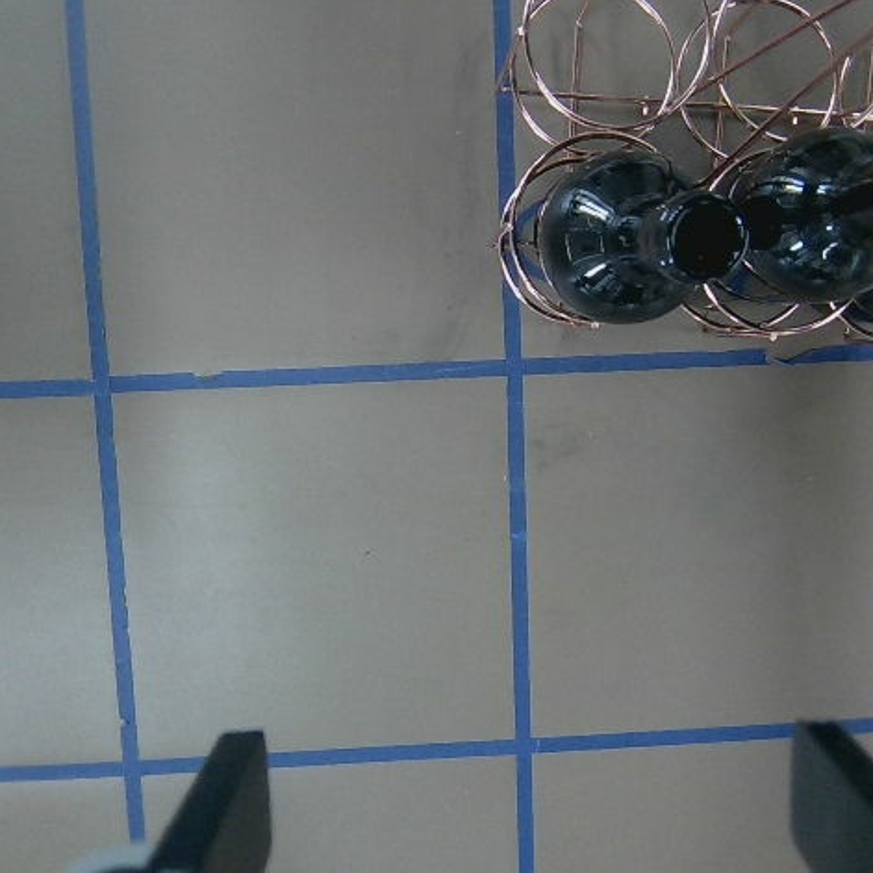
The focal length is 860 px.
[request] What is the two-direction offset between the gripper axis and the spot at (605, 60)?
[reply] The move is 7.1 centimetres right and 23.9 centimetres up.
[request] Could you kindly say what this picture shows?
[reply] It shows a view from above of dark, shiny bottles in a copper-coloured wire rack on a surface marked with a blue tape grid.
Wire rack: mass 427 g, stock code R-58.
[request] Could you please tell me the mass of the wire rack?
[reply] 427 g
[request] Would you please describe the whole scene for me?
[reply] A grey-beige surface is marked into a grid with strips of blue tape. In the upper right, a copper-coloured wire rack holds dark, glossy bottles, and some of its rings are empty. Two dark, blurry gripper fingers show at the bottom of the view, with open surface between them and the rack.
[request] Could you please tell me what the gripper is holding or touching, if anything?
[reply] Nothing; the gripper is empty.
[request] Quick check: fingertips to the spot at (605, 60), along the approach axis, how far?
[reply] About 35.8 centimetres.
